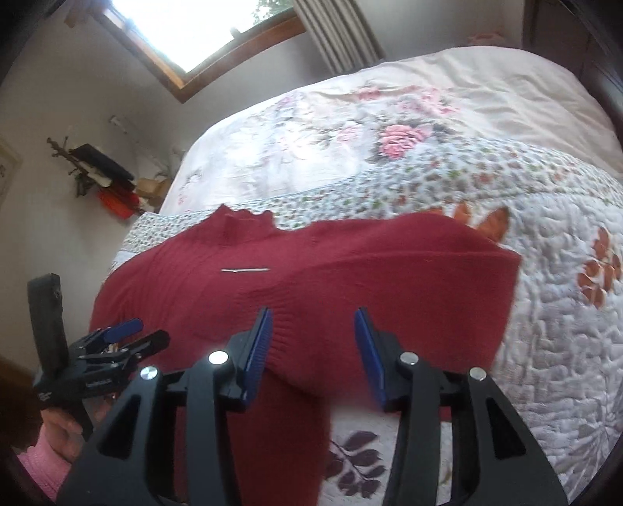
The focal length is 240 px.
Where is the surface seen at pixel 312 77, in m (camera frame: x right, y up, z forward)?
(-0.005, 1.279, 1.369)

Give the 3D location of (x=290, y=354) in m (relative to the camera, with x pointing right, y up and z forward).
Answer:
(-0.017, -0.076, 0.171)

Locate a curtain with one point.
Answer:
[339, 35]

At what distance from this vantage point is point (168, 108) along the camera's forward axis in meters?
1.69

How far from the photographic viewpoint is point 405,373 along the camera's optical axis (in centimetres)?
7.0

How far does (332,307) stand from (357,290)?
0.02 meters

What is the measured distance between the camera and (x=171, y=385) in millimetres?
64

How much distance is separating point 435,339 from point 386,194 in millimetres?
186

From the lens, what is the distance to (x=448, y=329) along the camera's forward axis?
5.82 inches

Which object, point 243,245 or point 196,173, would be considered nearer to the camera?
point 243,245

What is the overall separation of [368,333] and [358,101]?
828 mm

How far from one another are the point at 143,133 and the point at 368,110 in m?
2.66

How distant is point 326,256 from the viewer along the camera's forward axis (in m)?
0.23

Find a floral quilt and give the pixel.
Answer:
[545,311]

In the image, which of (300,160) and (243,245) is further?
(300,160)

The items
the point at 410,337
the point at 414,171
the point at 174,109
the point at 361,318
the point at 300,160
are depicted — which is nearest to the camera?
the point at 361,318

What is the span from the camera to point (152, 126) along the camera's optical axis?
1.88m

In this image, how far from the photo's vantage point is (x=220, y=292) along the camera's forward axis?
0.842ft

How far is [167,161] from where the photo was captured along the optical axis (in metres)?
2.33
